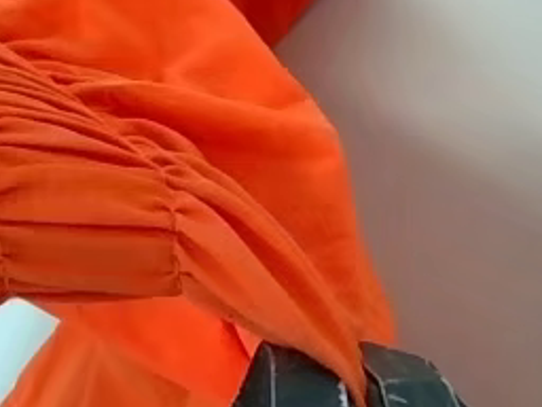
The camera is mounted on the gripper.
Input: What's the front-to-back distance from the surface at (231, 304) to the surface at (231, 168), relative to the camera?
Output: 2.9 cm
Input: Give me the depth of the surface at (411, 54).
Output: 27.6 cm
Input: Determine the distance from the surface at (117, 215) to the surface at (62, 187).
Output: 0.7 cm
